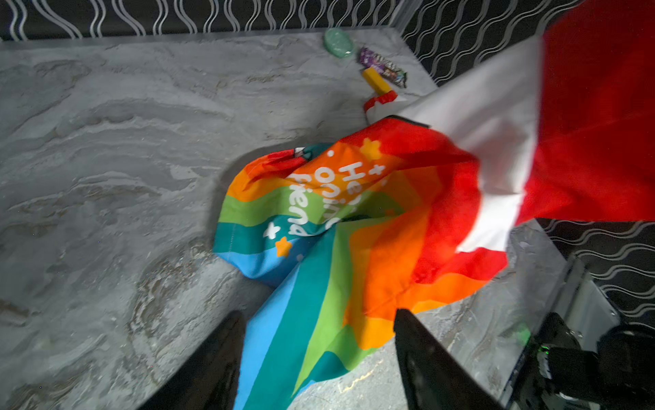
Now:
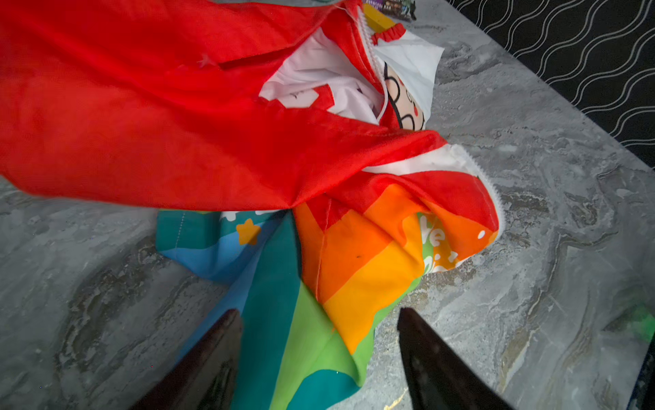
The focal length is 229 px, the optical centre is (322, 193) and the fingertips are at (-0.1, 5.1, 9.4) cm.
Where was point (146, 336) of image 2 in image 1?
[197, 314]
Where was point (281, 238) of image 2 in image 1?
[316, 256]
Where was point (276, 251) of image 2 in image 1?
[312, 266]
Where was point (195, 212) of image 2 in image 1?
[243, 224]
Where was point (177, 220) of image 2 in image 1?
[230, 230]
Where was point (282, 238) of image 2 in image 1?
[316, 256]
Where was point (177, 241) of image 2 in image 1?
[230, 246]
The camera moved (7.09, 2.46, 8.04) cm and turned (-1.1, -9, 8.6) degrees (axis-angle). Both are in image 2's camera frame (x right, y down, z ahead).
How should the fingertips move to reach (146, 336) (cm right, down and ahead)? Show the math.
Match in image 1: (197, 314)
Lens distortion: small
With the camera's turn undone = (197, 314) rotated by (1.1, 9, -8.6) degrees = (258, 315)
Shift in x = 258 - 146 = 112 px
Pixels from centre = 258 - 322 = -64 px
Depth = (focal length * move right - pixels from centre * move ahead) / shift = (229 * 7.09 - (-64) * 8.04) / 112 = (1623.61 - (-514.56)) / 112 = 2138.17 / 112 = 19.1 cm
Right of the camera ≈ -14.7 cm
Down from the camera ≈ 11.2 cm
Offset = (right, down, depth) - fingertips = (-14.7, 11.2, 19.1) - (-0.1, 5.1, 9.4) = (-14.6, 6.1, 9.7) cm
Would the fingertips close on that exact spot? no
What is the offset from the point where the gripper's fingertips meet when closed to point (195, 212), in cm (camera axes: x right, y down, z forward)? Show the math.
Match in image 1: (243, 224)
Lens distortion: small
With the camera's turn undone = (243, 224) rotated by (1.1, 9, -8.6) degrees = (286, 227)
Shift in x = 286 - 195 = 91 px
Pixels from centre = 286 - 322 = -36 px
Depth = (focal length * move right - pixels from centre * move ahead) / shift = (229 * 7.09 - (-36) * 8.04) / 91 = (1623.61 - (-289.44)) / 91 = 1913.05 / 91 = 21.0 cm
Right of the camera ≈ -11.7 cm
Down from the camera ≈ 1.6 cm
Offset = (right, down, depth) - fingertips = (-11.7, 1.6, 21.0) - (-0.1, 5.1, 9.4) = (-11.6, -3.5, 11.6) cm
Would the fingertips close on that exact spot? no
